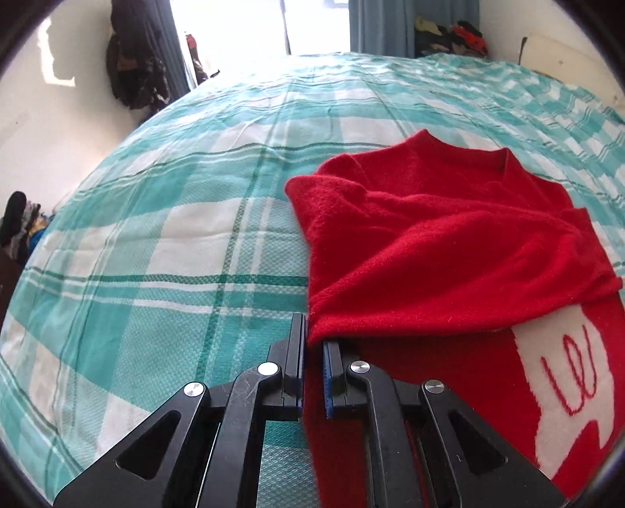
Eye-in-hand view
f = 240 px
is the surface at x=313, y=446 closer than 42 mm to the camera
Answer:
No
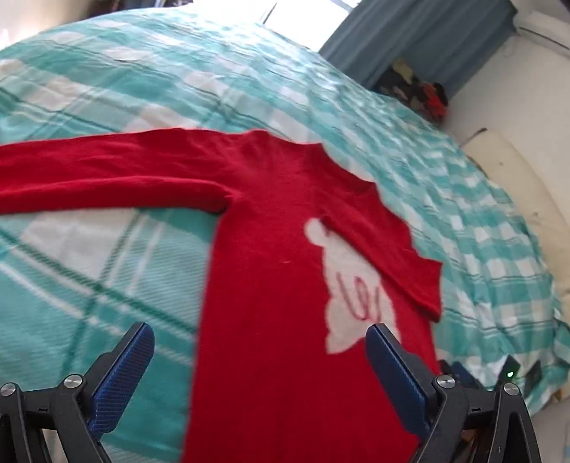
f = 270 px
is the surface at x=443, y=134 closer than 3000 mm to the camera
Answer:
Yes
